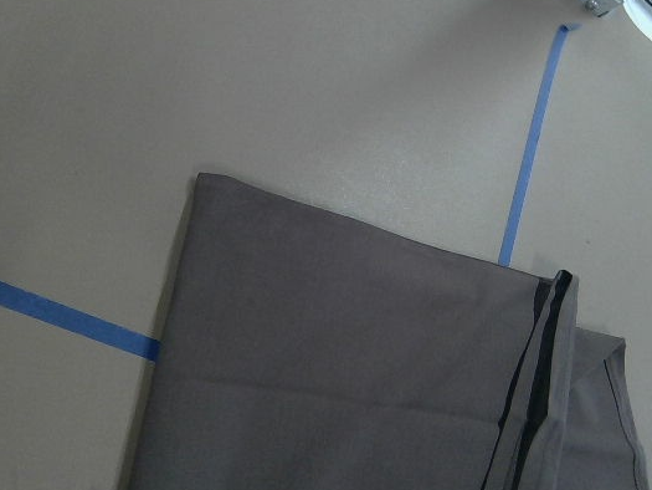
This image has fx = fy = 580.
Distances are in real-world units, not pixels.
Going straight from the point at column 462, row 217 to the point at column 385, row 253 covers 7 cm.
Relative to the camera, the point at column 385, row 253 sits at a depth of 35 cm.
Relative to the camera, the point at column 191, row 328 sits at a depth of 29 cm.
